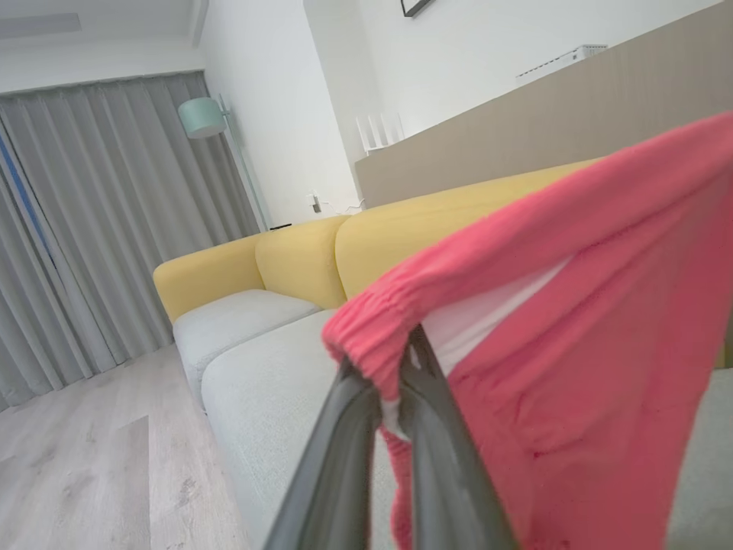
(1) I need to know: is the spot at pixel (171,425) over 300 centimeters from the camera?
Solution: Nope.
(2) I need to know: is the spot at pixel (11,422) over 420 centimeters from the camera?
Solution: Nope.
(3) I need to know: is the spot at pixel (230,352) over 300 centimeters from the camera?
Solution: Nope.
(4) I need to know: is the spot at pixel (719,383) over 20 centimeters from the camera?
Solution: Yep.
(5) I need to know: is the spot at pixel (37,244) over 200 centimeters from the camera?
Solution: Yep.
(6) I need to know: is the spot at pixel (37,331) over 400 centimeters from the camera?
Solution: Nope.
